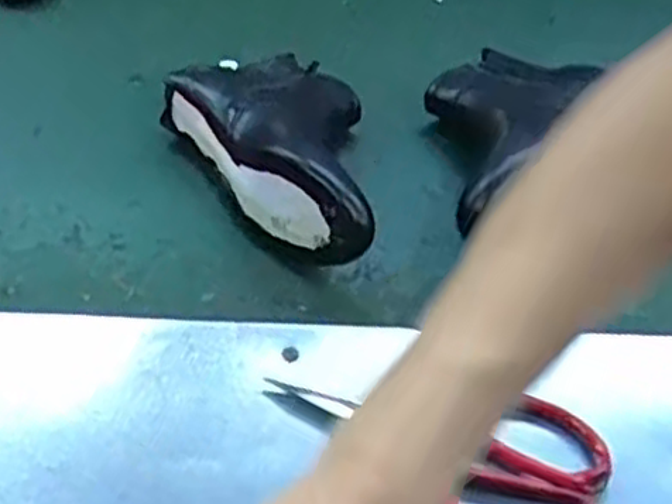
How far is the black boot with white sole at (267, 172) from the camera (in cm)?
73.7
